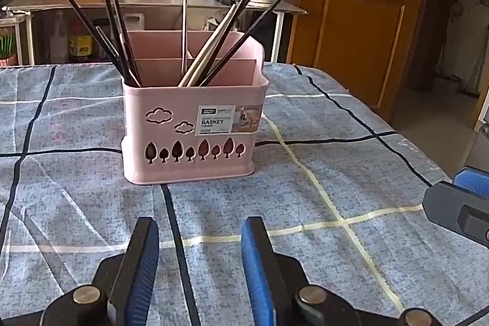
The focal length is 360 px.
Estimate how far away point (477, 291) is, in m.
0.25
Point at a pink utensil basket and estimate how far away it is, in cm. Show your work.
Pixel: (182, 133)
Edge pixels: (124, 106), (262, 110)
Size in the image = √((262 - 124)² + (110 - 106)²) = 138 px
Actual size ≈ 14.0 cm
Depth = focal length × actual size / size in the image = 360 × 14.0 / 138 = 36.5 cm
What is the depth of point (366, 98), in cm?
184.8
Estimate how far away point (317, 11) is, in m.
1.52
